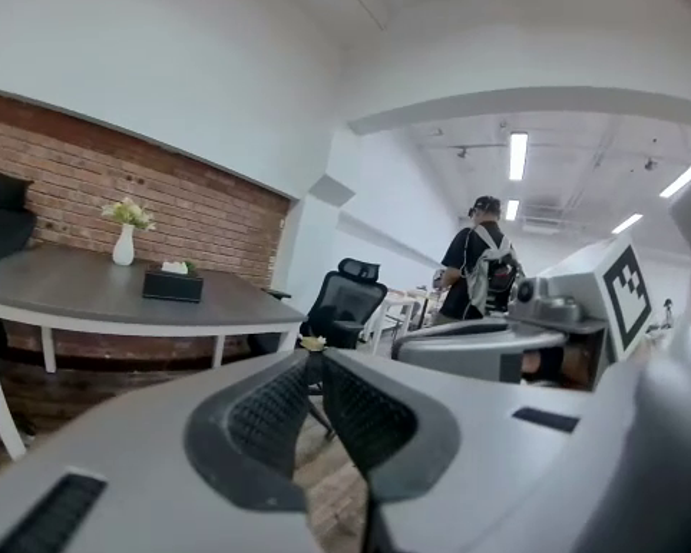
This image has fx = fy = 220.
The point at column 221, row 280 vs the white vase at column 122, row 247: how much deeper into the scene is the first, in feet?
1.4 ft
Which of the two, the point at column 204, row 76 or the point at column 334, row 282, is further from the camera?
the point at column 334, row 282
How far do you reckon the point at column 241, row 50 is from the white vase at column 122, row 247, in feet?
4.7 ft
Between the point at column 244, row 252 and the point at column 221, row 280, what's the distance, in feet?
1.3 ft
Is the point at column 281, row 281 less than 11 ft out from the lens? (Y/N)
Y
